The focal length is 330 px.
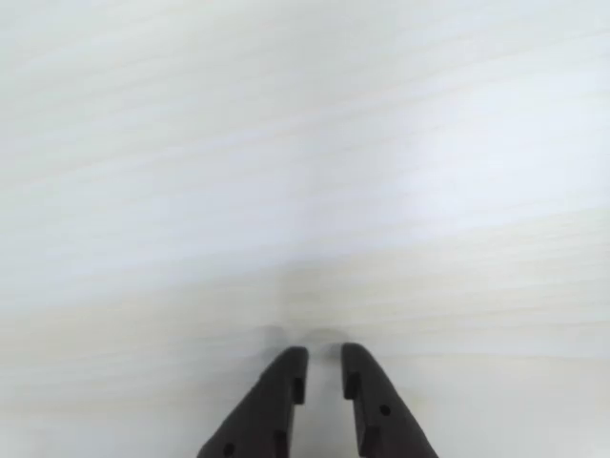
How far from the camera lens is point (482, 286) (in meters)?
0.112

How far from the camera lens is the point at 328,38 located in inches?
4.72

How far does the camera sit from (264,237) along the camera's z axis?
125mm

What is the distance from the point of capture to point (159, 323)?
0.436 feet

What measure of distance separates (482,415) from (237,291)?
0.312ft

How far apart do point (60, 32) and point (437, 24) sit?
15.1 cm

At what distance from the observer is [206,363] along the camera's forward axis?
130 mm

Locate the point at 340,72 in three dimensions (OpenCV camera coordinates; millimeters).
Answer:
(22, -64, 119)

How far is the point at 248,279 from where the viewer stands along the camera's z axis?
4.97 inches

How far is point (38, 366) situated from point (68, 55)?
0.438 feet

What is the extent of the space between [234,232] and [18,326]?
10.7 centimetres

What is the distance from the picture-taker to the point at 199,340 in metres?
0.130

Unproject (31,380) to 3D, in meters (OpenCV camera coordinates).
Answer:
(-0.108, 0.057, 0.144)

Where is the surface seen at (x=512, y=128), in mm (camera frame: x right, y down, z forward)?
(77, -40, 110)

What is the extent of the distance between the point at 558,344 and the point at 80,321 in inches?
6.98

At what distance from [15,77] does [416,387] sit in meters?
0.209

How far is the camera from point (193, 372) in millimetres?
131

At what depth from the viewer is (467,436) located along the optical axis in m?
0.113
